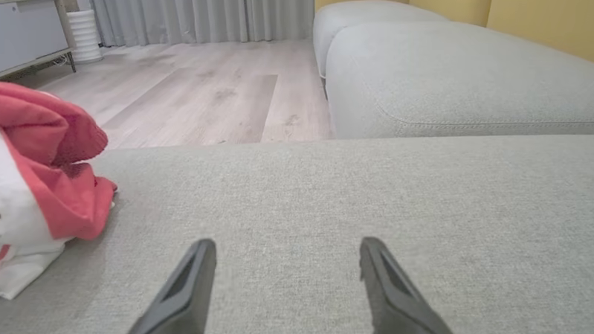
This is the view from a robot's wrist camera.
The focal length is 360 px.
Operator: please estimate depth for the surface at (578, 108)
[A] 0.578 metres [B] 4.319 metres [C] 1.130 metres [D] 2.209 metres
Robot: A
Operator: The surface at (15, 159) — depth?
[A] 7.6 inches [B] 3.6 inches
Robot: A
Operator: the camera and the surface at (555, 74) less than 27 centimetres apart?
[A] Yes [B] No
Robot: B
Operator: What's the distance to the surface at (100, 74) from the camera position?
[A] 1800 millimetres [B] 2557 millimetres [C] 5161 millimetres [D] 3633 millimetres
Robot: B
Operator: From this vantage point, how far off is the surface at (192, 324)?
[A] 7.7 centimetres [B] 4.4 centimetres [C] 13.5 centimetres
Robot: A
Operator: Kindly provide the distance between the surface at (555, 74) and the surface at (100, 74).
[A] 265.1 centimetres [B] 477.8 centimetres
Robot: A
